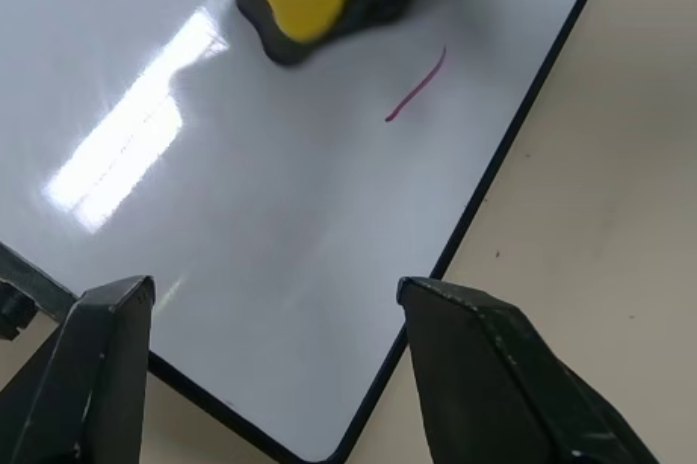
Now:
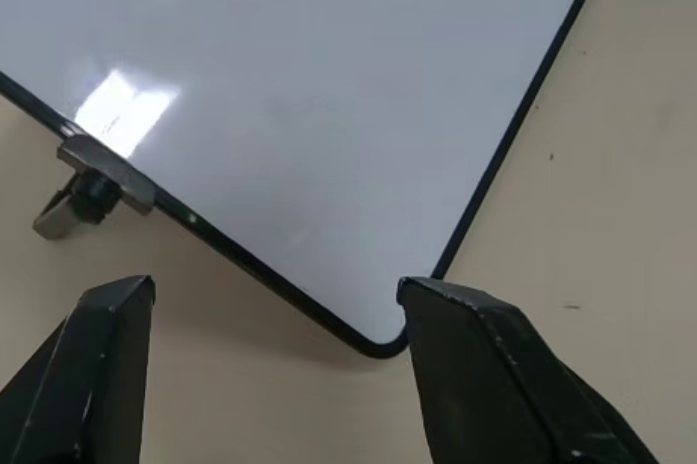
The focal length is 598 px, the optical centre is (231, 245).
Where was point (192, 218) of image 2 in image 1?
hidden
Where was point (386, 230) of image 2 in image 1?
[326, 339]
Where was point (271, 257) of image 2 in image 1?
[200, 372]
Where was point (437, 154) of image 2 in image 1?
[383, 257]
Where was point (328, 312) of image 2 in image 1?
[261, 430]
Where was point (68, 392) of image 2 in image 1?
on the gripper
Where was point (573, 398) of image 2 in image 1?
on the gripper
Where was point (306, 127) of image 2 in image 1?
[242, 232]
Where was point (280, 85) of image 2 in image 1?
[216, 188]
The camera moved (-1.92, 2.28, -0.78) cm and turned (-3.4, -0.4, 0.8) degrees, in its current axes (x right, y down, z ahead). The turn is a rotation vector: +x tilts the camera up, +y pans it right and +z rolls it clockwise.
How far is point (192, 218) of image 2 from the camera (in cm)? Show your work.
Same point in image 1: hidden, so can't triangulate
Estimated depth ≈ 17.4 cm
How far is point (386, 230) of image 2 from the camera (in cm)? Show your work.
Same point in image 1: (326, 339)
Lens distortion: small
With the camera's turn undone = (326, 339) rotated by (3.4, 0.4, -0.8) degrees = (331, 302)
Disparity in y = 302 − 230 = 72 px
Pixels from centre = 302 − 245 = 57 px
Depth = (focal length × move down − pixels from centre × move ahead) / disparity = (598 × 2.28 − 57 × (-0.78)) / 72 = (1363.44 − (-44.46)) / 72 = 1407.9 / 72 = 19.6 cm
